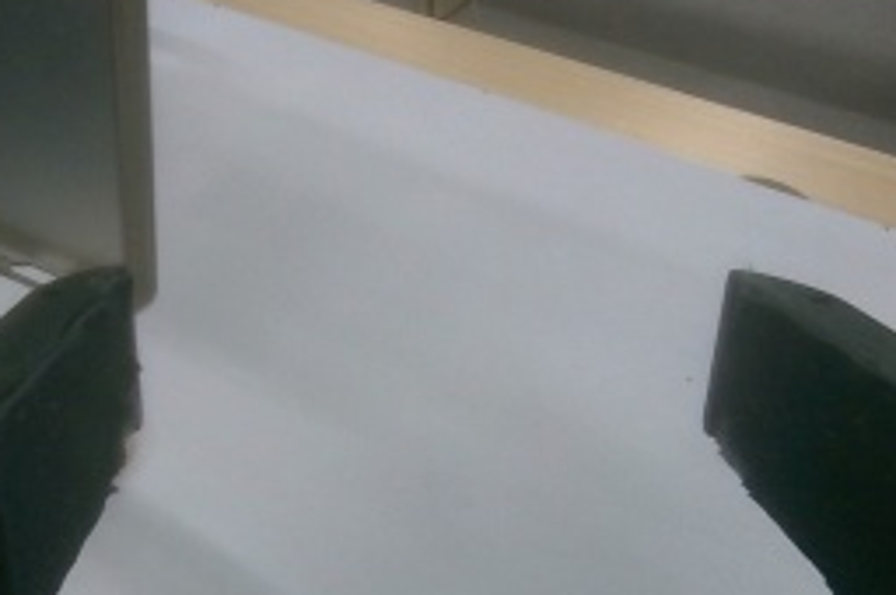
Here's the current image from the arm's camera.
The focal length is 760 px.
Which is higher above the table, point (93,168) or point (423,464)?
point (93,168)
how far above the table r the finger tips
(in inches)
about 5.5 in
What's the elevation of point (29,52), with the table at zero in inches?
about 5.3 in
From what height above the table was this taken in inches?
about 8.8 in
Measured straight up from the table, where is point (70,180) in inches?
about 4.1 in
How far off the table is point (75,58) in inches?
about 5.4 in
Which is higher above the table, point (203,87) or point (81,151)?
point (81,151)
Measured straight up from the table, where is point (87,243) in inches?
about 3.5 in
